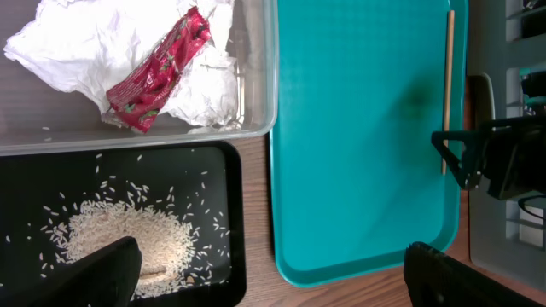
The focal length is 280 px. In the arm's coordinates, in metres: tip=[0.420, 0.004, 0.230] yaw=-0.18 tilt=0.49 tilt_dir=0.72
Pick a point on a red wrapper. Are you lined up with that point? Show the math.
Red wrapper: at (137, 97)
Going straight down, the gripper lands at: (208, 167)
Offset right in the picture: about -0.064 m
Offset up in the picture: about 0.070 m
Picture right, in the arm's axes = (cos(yaw), sin(yaw)) = (cos(-0.18), sin(-0.18)) = (0.984, -0.179)
Picture up, in the arm's axes = (-sin(yaw), cos(yaw)) = (0.179, 0.984)
Move = offset right * picture right + offset up * picture up = -0.064 * (0.984, -0.179) + 0.070 * (0.179, 0.984) = (-0.050, 0.080) m
Goal = tip + move = (0.420, 0.004) + (-0.050, 0.080) = (0.370, 0.084) m
Distance to move = sqrt((-0.050)^2 + 0.080^2) = 0.094 m
Lined up (within 0.02 m)? 0.094 >= 0.02, so no
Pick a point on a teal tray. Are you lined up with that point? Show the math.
Teal tray: at (364, 197)
Going straight down, the gripper lands at: (208, 167)
Offset right in the picture: about 0.215 m
Offset up in the picture: about -0.049 m
Picture right, in the arm's axes = (cos(yaw), sin(yaw)) = (cos(-0.18), sin(-0.18)) = (0.984, -0.179)
Picture up, in the arm's axes = (-sin(yaw), cos(yaw)) = (0.179, 0.984)
Move = offset right * picture right + offset up * picture up = 0.215 * (0.984, -0.179) + (-0.049) * (0.179, 0.984) = (0.203, -0.087) m
Goal = tip + move = (0.420, 0.004) + (0.203, -0.087) = (0.623, -0.083) m
Distance to move = sqrt(0.203^2 + (-0.087)^2) = 0.221 m
Lined up (within 0.02 m)? 0.221 >= 0.02, so no
